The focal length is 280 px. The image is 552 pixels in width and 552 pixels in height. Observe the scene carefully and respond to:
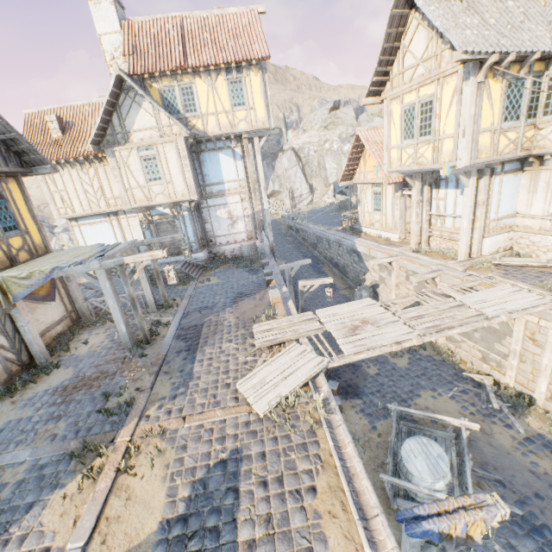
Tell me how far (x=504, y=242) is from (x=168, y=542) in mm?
14402

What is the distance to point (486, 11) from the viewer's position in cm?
887

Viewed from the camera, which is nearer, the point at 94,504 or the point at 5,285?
the point at 94,504

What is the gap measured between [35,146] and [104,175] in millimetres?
3866

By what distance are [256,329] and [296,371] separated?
7.34 ft

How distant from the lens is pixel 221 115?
1426cm

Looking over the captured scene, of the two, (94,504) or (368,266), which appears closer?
(94,504)

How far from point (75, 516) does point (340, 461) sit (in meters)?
4.36

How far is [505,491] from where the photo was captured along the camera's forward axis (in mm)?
6703

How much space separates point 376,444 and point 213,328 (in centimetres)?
623

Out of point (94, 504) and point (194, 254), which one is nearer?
point (94, 504)

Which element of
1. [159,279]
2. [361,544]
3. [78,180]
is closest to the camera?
[361,544]

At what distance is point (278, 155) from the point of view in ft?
169

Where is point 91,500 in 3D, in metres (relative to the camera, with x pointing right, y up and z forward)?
(-3.04, -3.71, 4.56)

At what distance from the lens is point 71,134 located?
605 inches

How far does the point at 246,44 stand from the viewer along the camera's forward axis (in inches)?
538

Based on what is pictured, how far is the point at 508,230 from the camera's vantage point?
11.6 metres

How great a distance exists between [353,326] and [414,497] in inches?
159

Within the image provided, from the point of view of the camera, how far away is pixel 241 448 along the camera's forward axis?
5121 millimetres

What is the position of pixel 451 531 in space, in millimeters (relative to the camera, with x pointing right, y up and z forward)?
(2475, -3607, 3893)

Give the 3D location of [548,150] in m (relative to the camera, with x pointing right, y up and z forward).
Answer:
(9.37, 4.32, 9.51)

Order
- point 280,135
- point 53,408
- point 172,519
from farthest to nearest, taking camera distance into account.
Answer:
point 280,135 > point 53,408 > point 172,519

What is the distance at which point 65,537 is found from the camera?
13.6 feet
